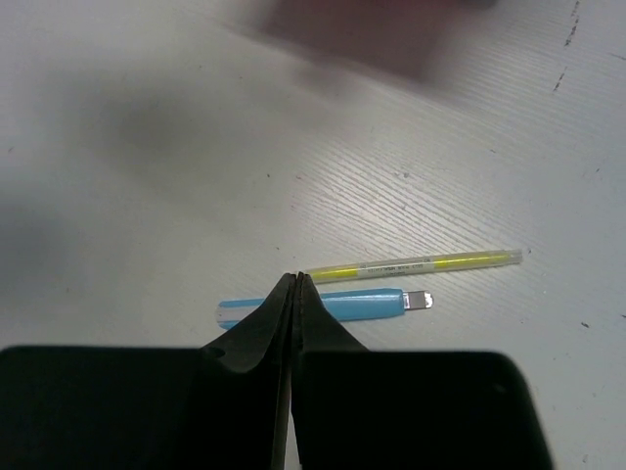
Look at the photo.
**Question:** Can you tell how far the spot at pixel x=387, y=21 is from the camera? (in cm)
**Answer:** ~27.9 cm.

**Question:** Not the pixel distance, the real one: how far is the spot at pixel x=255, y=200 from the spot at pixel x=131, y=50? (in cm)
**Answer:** ~18.3 cm.

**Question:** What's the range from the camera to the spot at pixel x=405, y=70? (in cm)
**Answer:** ~27.0 cm.

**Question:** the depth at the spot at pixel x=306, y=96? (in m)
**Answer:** ~0.283 m.

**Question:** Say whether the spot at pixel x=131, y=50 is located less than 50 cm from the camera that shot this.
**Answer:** Yes.

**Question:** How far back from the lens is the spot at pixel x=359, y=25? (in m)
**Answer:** ~0.283 m.

